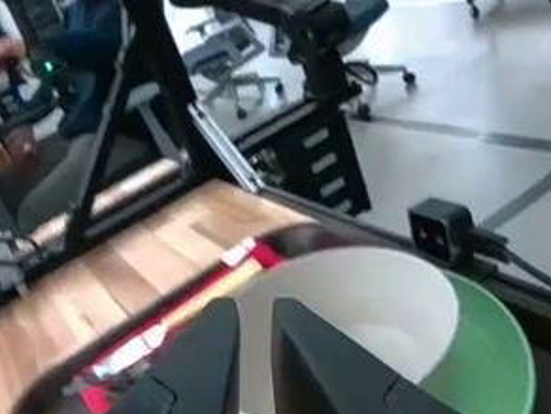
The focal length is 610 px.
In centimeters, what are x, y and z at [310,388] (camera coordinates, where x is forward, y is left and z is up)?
(8.3, -0.4, -2.4)

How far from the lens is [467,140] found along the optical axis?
2.858 metres

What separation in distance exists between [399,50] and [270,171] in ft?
11.922

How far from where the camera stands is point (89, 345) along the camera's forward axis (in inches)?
22.63

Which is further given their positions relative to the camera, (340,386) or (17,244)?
(17,244)

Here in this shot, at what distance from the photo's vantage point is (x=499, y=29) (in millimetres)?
4042

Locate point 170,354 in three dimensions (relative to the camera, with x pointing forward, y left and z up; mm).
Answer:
(81, 14, -20)

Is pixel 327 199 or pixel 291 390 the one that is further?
pixel 327 199

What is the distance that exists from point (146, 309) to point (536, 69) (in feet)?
10.405

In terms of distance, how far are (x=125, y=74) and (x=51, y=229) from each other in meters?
0.263

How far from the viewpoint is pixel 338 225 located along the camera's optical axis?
0.650 meters

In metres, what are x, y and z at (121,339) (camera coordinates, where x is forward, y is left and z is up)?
(0.578, 0.150, -0.128)

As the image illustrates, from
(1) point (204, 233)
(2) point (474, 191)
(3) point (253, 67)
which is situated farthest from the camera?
(3) point (253, 67)

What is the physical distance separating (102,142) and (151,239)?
0.148 metres

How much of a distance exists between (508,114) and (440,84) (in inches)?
26.49

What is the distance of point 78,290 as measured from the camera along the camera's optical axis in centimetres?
73.7

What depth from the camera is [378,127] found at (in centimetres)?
334.2

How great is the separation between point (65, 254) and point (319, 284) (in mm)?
463

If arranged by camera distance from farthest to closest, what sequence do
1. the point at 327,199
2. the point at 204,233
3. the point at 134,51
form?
the point at 327,199, the point at 134,51, the point at 204,233

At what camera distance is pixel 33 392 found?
53.7 cm

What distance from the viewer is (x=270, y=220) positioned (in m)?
0.731

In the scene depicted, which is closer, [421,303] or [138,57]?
[421,303]

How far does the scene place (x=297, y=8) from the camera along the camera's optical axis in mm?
917
